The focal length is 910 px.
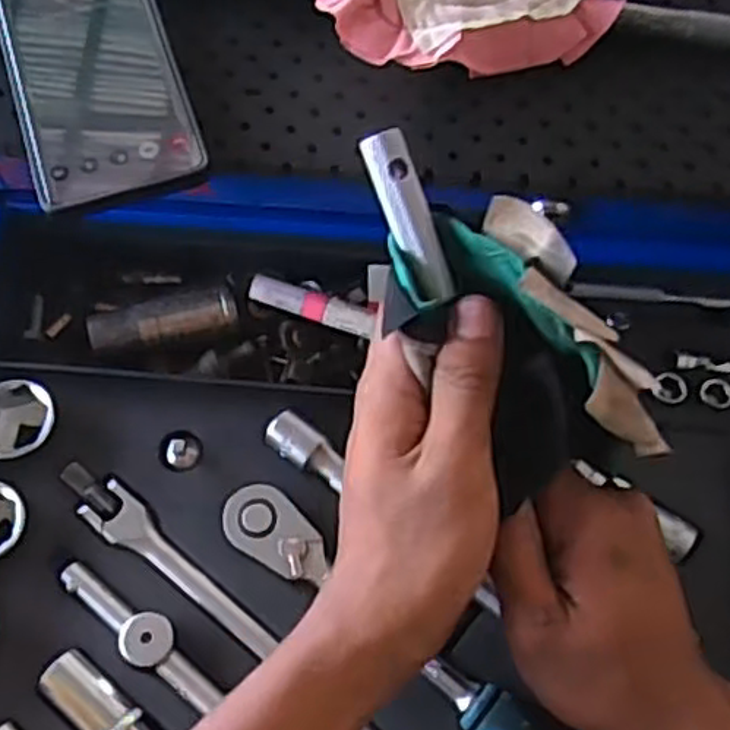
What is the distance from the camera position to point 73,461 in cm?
43.5

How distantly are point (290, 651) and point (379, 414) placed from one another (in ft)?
0.30

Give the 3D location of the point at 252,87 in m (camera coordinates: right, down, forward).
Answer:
(-0.055, -0.135, 0.435)

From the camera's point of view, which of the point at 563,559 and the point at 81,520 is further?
the point at 81,520

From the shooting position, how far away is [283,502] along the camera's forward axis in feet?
1.40

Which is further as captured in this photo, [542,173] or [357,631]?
[542,173]

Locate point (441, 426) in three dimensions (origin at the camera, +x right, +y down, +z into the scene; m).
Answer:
(0.027, 0.022, 0.328)

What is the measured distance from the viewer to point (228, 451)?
1.445 ft

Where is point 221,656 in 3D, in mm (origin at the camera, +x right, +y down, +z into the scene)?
(-64, 130, 402)

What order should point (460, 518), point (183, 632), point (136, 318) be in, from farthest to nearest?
point (136, 318)
point (183, 632)
point (460, 518)

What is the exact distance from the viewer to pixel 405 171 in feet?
1.11

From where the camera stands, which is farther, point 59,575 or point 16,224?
point 16,224

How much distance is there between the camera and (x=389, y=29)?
42.7cm

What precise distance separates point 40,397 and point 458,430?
0.22 metres

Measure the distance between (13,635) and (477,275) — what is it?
0.26m

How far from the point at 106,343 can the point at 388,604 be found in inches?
8.70

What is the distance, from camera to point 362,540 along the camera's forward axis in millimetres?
335

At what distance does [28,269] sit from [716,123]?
0.36 m

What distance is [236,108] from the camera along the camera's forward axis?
0.43 metres

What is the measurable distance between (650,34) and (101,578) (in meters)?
0.36

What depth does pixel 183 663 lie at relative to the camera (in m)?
0.40

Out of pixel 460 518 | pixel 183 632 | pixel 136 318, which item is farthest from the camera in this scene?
pixel 136 318

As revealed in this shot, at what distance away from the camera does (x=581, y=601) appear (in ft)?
1.11
